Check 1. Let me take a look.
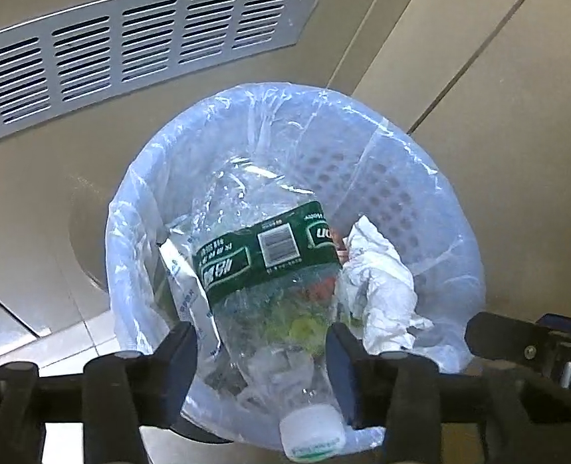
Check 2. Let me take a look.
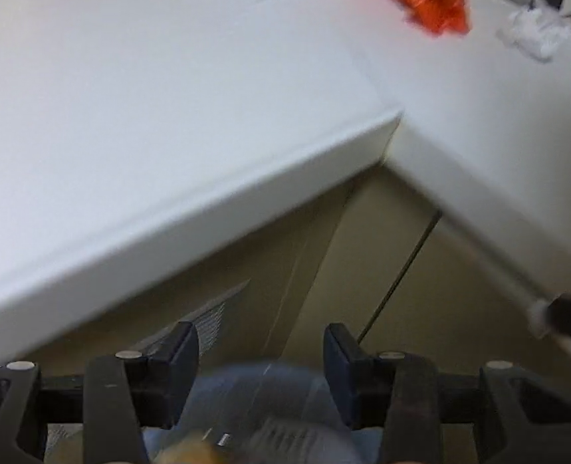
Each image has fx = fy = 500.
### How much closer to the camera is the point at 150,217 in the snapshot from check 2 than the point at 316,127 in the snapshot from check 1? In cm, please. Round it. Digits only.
15

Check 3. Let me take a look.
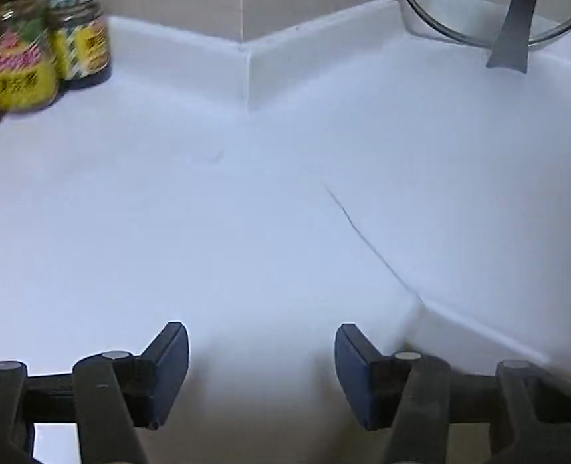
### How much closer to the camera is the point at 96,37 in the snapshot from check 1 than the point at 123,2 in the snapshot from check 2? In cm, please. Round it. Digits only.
12

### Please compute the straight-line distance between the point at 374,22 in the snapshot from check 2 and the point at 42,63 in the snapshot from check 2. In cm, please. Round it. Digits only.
29

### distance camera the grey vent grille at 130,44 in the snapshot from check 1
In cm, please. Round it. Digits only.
25

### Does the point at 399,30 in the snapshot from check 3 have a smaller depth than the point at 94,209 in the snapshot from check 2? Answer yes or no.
No

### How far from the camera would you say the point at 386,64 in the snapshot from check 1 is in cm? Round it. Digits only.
41

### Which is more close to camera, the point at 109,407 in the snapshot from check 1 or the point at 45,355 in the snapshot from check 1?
point at 109,407 in the snapshot from check 1

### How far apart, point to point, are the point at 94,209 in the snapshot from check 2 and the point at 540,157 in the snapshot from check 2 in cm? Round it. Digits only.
30

